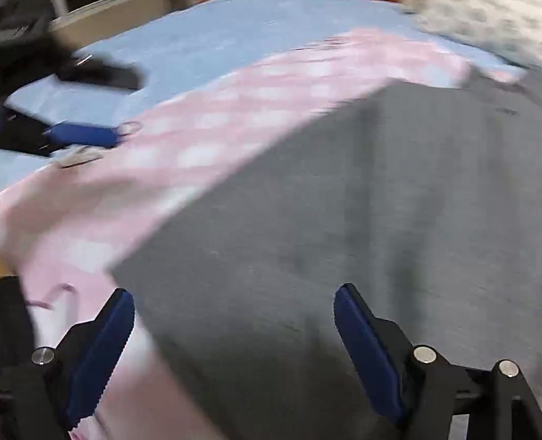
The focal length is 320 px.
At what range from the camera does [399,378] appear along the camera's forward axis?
0.07m

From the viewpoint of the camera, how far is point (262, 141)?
34.0cm

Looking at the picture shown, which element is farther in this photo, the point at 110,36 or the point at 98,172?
the point at 110,36

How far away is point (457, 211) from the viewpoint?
0.22 m

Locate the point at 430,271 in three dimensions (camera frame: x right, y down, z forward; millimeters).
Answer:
(103, 33, 188)

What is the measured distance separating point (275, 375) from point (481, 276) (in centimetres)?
14.4

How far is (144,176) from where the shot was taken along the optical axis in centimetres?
31.4

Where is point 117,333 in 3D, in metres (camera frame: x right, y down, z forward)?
(-0.051, 0.039, 0.095)

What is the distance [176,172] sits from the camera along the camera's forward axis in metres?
0.32

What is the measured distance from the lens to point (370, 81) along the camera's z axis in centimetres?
42.3

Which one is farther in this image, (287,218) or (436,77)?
(436,77)

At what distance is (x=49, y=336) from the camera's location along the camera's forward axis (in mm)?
188

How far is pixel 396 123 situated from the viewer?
0.31 metres

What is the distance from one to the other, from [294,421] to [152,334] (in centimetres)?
10.7

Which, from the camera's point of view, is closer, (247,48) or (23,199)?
(23,199)

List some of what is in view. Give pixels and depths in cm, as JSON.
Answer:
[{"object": "hoodie", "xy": [418, 223], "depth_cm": 21.9}]

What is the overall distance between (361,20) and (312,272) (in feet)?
2.34

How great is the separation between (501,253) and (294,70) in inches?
15.61
